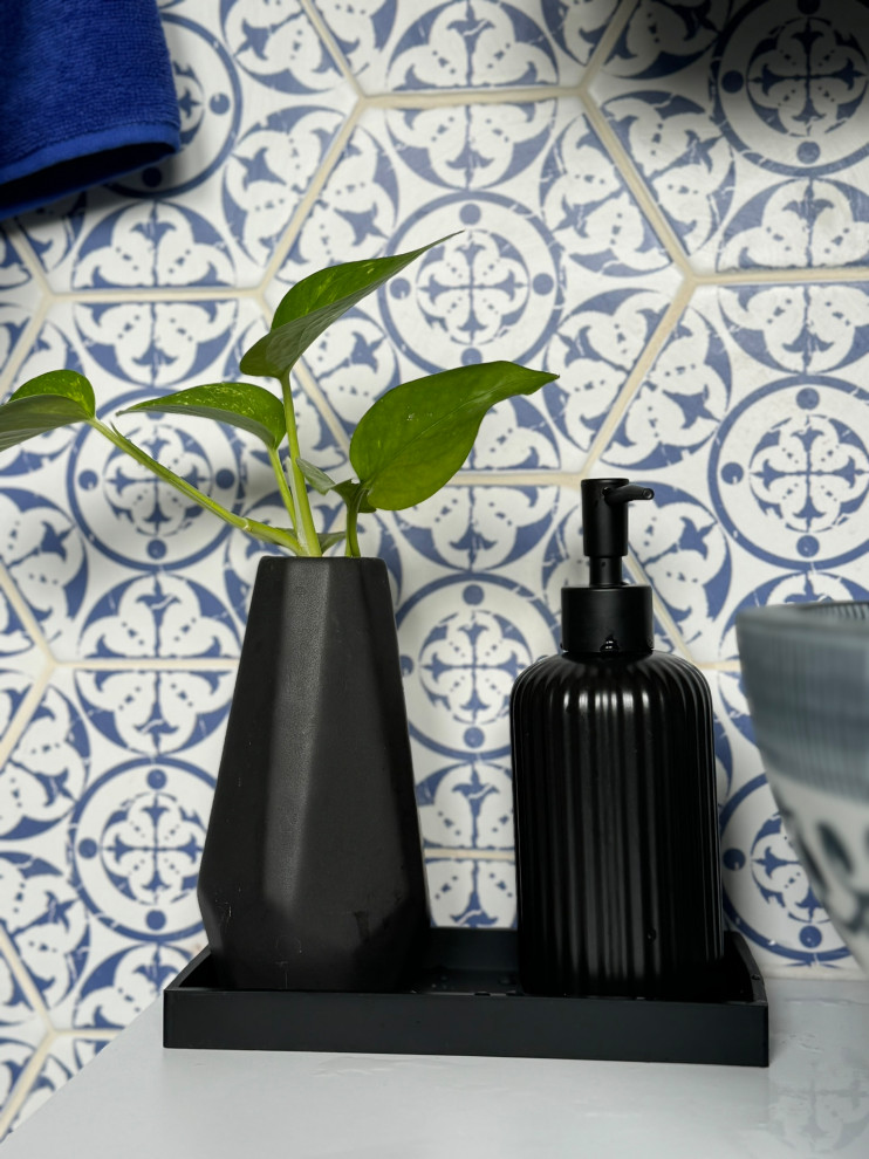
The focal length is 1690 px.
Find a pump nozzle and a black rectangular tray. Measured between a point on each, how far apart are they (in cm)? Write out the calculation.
Pump nozzle: pixel (608, 594), depth ≈ 64.5 cm
Black rectangular tray: pixel (481, 1013), depth ≈ 61.6 cm
Offset across the image ≈ 16.1 cm
Depth offset = 64.5 - 61.6 = 2.9 cm
Total distance = √(offset across the image² + depth offset²) = √(16.1² + 2.9²) = 16.4 cm
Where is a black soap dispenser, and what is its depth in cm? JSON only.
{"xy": [613, 791], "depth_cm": 62.5}
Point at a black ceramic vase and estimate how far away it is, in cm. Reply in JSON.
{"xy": [314, 793], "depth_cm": 62.9}
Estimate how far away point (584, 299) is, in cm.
73.7
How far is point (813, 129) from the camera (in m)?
0.723
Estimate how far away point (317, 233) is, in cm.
75.1
